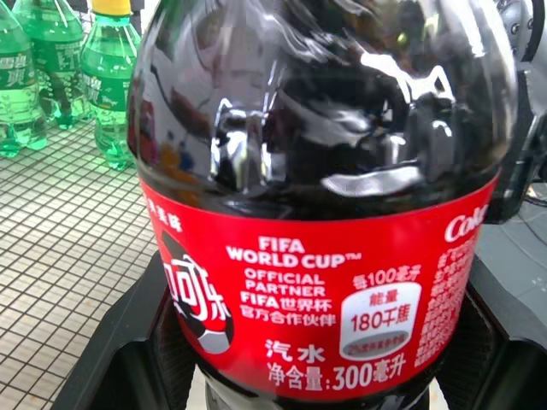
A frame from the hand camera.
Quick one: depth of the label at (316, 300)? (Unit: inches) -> 2.0 inches
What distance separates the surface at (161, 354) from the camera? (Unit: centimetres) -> 6.3 centimetres
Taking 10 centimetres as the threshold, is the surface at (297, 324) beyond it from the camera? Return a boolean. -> false
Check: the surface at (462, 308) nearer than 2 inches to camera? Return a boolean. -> false
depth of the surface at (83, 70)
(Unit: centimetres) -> 28.8 centimetres
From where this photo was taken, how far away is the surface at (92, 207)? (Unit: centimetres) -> 30.9 centimetres
